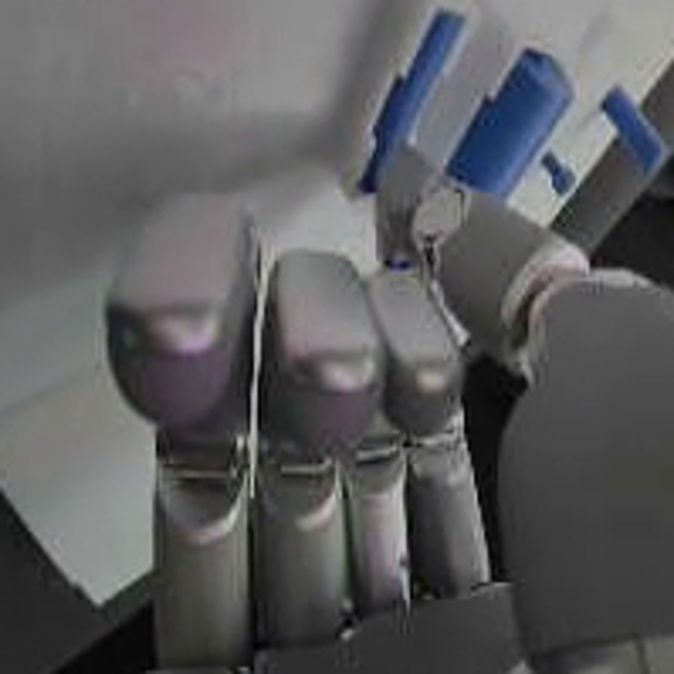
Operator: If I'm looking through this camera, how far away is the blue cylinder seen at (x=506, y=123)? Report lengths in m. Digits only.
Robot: 0.129
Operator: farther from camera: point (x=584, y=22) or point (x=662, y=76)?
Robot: point (x=662, y=76)
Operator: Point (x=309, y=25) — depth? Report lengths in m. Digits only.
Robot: 0.098
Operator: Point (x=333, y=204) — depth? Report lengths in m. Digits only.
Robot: 0.157
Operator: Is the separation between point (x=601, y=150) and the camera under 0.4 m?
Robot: Yes
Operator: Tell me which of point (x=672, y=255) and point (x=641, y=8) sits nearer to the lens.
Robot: point (x=641, y=8)
